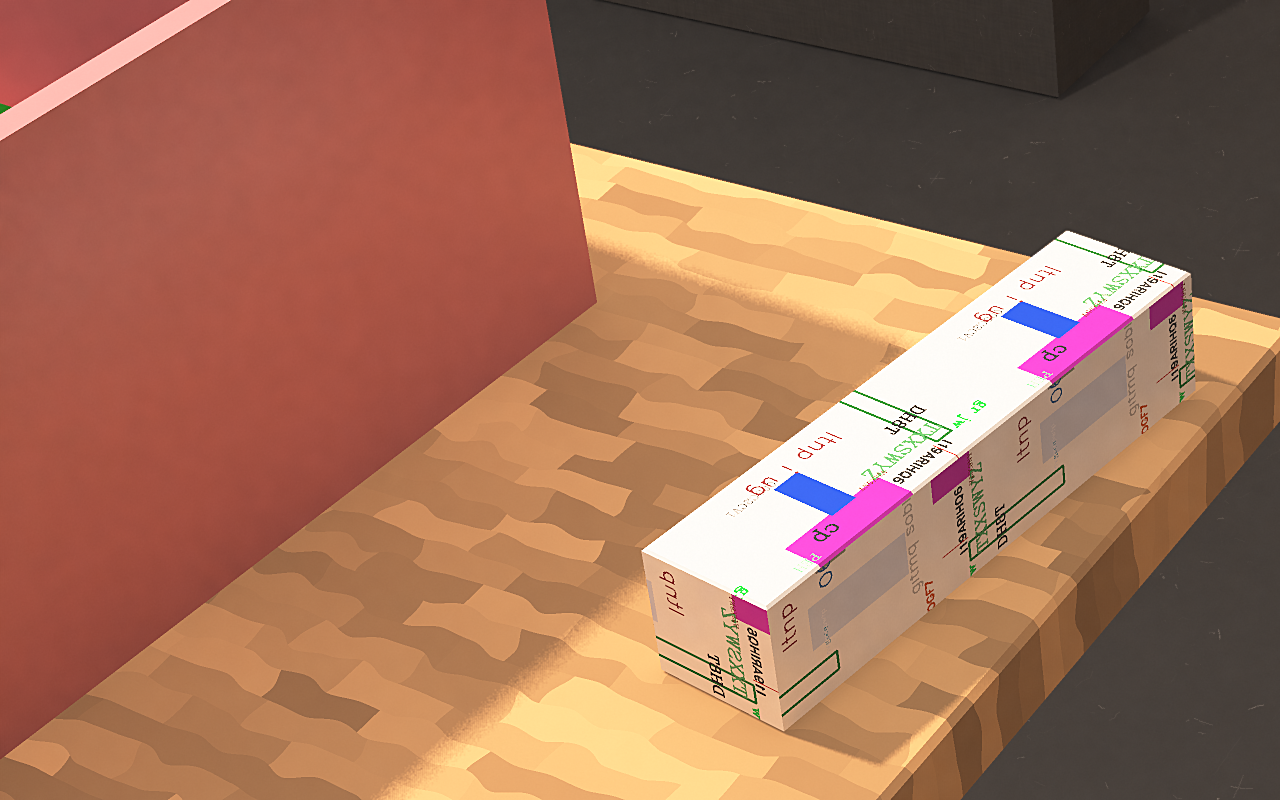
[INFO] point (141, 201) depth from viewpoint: 841 millimeters
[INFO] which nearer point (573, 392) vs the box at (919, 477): The box at (919, 477)
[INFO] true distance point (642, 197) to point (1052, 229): 1265 millimeters
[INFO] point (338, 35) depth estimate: 882 millimeters
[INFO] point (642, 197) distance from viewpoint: 1063 millimeters
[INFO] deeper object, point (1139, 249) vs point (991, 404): Point (1139, 249)
